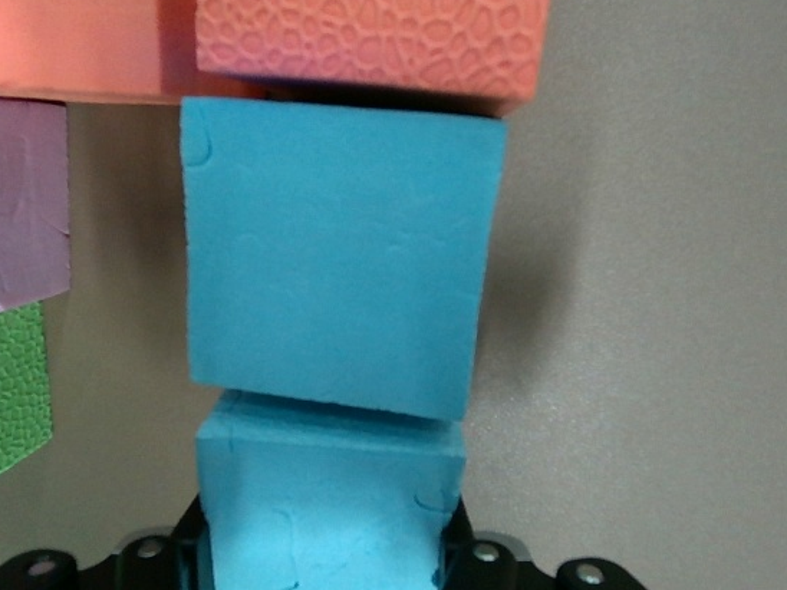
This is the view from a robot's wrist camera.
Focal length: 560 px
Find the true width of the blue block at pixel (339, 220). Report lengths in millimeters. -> 57
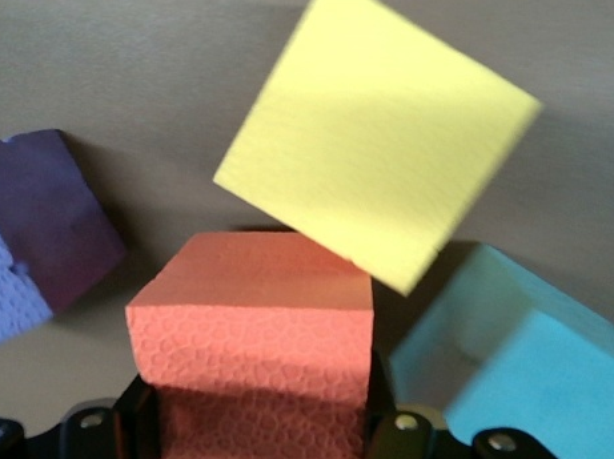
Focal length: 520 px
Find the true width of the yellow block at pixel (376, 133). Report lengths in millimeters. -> 60
